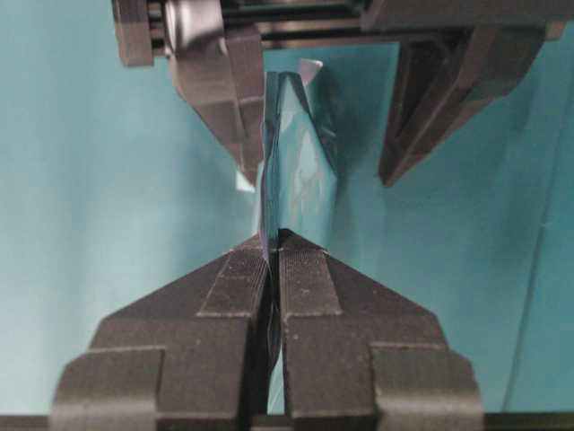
**Give the 3D distance separating pixel (508,77) and pixel (35,305). Answer in inches.**
9.9 inches

**Which of these is closer to the viewer: pixel (289,311) or pixel (522,55)?**
pixel (289,311)

**How far does the camera sit from pixel (352,378)? Answer in inches.**
3.0 inches

**Give the depth of pixel (291,302) relative to the camera. Answer in inches.**
3.9 inches

**Pixel (289,311) to pixel (522,55), how far? Answer in inches.**
4.1 inches

